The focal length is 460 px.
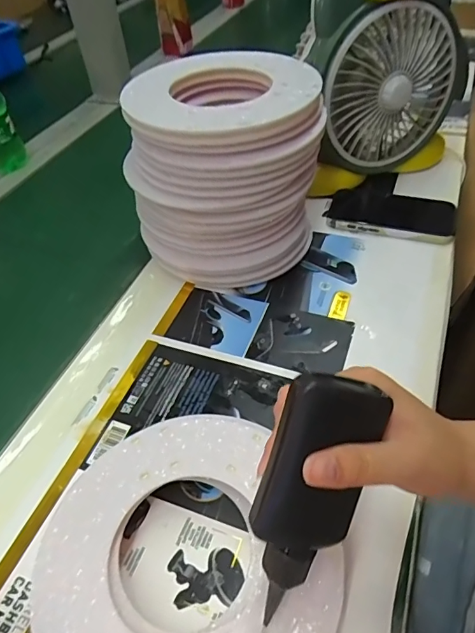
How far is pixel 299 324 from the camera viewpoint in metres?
0.484

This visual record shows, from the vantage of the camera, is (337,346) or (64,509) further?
(337,346)

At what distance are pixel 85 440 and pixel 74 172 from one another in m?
0.366

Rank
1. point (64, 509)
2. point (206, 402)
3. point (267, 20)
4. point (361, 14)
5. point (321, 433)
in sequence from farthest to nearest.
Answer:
point (267, 20) → point (361, 14) → point (206, 402) → point (64, 509) → point (321, 433)

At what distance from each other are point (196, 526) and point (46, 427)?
0.163 meters

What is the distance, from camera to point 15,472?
0.390 meters

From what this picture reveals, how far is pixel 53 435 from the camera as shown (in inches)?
16.03

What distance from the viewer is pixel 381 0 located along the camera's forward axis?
0.518 m

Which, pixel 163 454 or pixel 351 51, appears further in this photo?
pixel 351 51

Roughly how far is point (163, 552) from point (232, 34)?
4.898ft

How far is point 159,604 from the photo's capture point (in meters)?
0.316

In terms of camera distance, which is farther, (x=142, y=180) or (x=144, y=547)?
(x=142, y=180)

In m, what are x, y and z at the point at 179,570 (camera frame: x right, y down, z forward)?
(-0.041, 0.181, 0.330)

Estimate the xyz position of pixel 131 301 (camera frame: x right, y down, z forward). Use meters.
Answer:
(-0.120, -0.017, 0.525)

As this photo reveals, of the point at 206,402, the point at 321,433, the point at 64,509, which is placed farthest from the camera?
the point at 206,402

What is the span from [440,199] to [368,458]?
0.473 meters

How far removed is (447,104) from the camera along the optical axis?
0.620m

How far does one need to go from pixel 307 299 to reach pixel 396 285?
0.340ft

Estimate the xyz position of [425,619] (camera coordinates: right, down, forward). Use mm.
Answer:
(184, 297, 455)

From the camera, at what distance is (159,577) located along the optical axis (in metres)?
0.328

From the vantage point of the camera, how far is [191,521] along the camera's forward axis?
35.3 centimetres

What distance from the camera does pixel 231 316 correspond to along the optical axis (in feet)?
1.632

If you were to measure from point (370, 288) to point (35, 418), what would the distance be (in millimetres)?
364
